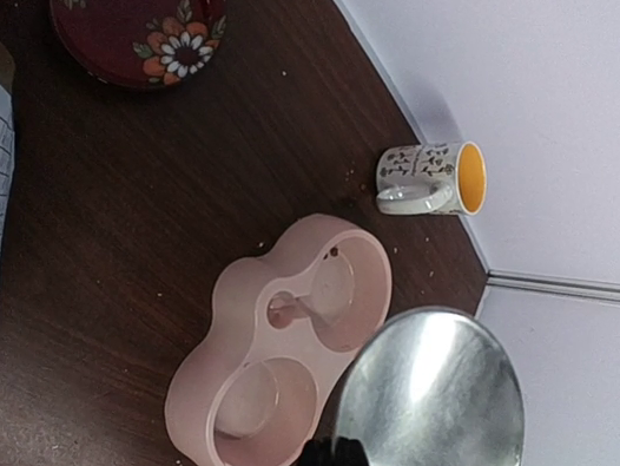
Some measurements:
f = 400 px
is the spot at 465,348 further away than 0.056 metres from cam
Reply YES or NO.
YES

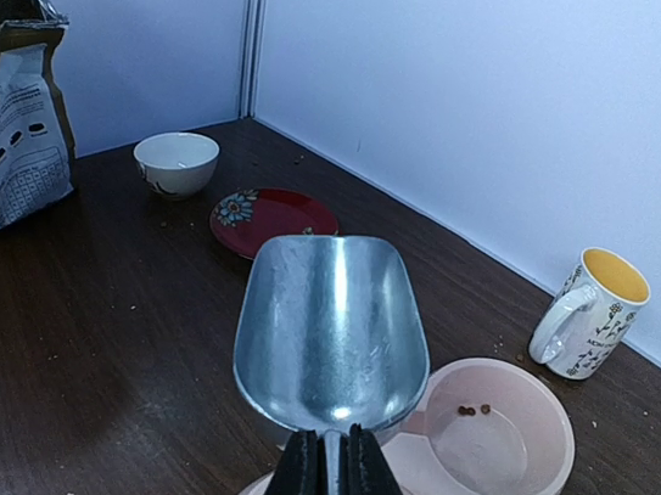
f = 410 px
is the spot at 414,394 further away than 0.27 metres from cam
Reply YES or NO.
NO

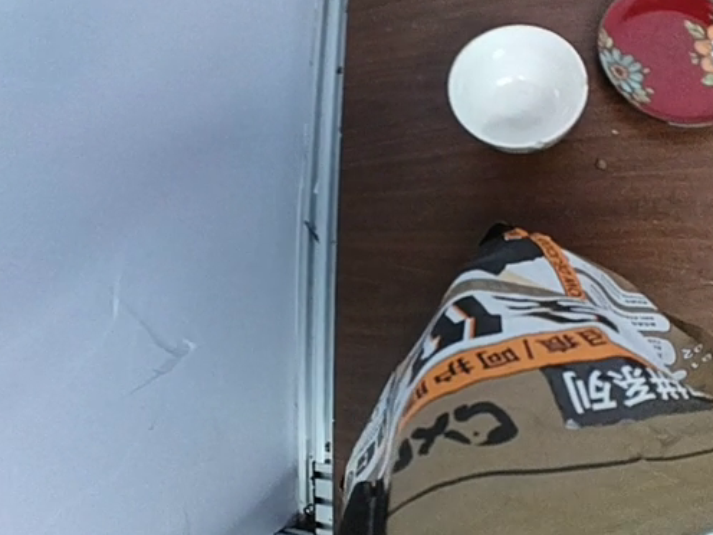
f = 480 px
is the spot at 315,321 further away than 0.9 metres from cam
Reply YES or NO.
NO

